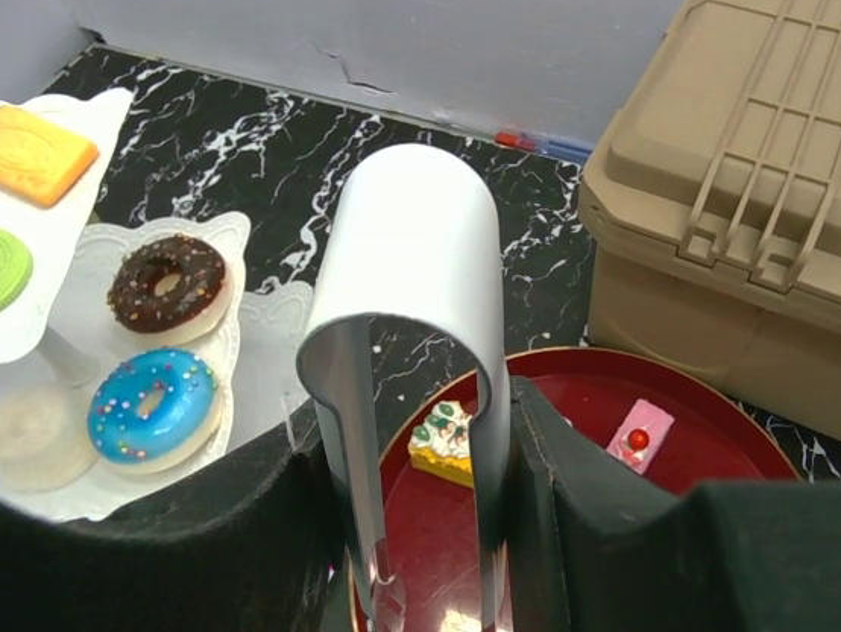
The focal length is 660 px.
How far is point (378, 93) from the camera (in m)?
0.702
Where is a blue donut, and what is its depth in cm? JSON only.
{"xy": [155, 397], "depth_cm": 33.3}
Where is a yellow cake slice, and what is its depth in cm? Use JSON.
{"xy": [440, 435], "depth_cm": 44.2}
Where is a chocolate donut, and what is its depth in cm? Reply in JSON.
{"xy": [181, 255], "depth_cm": 36.6}
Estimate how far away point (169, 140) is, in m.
0.682
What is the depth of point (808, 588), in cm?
3.1
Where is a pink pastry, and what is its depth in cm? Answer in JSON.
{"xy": [642, 433], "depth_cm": 43.0}
